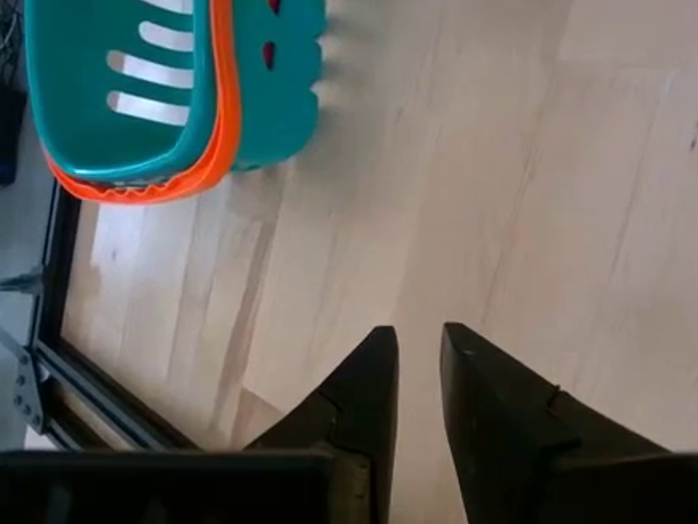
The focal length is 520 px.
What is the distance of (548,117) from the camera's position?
0.224 metres

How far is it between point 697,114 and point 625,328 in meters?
0.086

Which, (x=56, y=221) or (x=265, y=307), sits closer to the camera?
(x=265, y=307)

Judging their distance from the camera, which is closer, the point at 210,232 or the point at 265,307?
the point at 265,307

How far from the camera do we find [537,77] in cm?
22.7

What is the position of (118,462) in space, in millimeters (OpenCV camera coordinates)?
(-16, 14, 36)

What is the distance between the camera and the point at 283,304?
1.038 feet

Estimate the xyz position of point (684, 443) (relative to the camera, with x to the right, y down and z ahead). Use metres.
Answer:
(0.127, 0.069, 0.192)

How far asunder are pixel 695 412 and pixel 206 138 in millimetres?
220

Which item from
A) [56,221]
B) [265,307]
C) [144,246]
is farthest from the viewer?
[56,221]

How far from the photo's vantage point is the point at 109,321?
1.426 feet

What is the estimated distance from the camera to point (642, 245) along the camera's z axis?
0.201m

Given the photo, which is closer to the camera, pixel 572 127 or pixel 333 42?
pixel 572 127

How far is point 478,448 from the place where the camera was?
3.07 inches

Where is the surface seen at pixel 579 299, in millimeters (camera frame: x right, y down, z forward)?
(97, 16, 216)

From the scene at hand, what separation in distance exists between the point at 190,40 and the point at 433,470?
0.312 metres

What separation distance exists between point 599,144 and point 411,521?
20.1 centimetres

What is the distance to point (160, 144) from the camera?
1.103 feet

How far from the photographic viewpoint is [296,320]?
1.017 feet

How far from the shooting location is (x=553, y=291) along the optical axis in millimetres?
222

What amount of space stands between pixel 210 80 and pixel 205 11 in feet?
0.084

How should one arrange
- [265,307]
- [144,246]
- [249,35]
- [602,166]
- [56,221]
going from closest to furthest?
1. [602,166]
2. [249,35]
3. [265,307]
4. [144,246]
5. [56,221]

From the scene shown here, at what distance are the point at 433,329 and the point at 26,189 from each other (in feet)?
9.178
